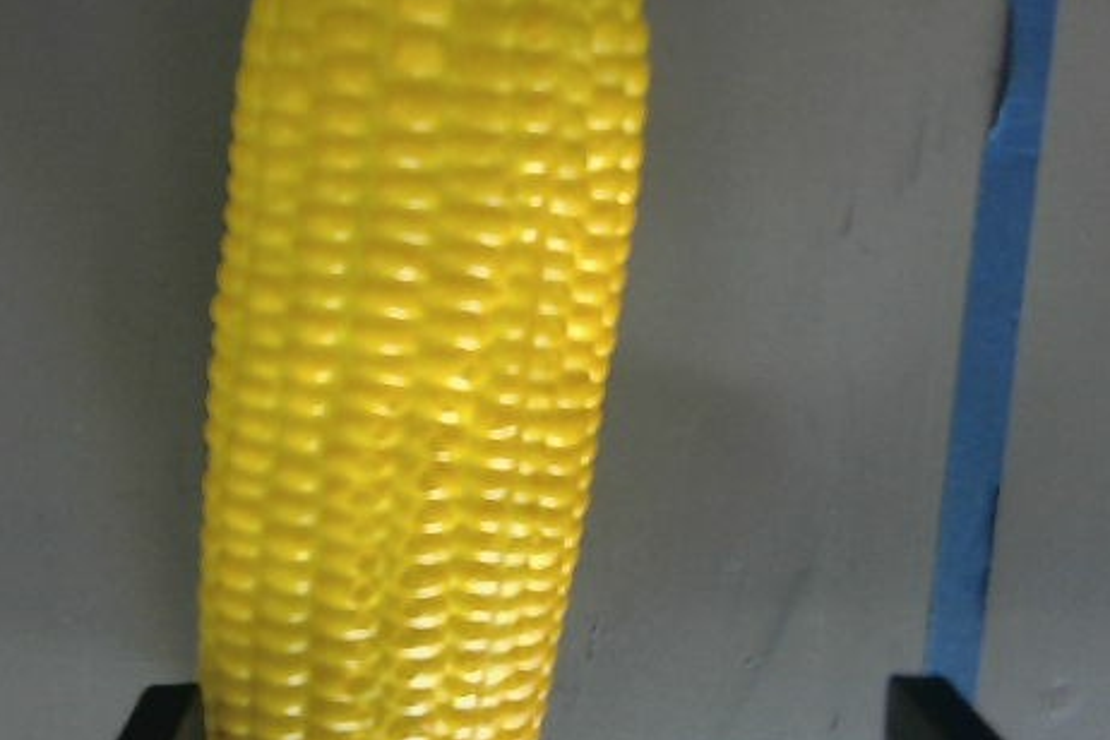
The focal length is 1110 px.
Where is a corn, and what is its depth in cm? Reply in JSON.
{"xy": [438, 116], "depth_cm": 12.1}
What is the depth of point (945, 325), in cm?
18.0
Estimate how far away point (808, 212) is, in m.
0.175
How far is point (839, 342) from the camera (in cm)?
17.8
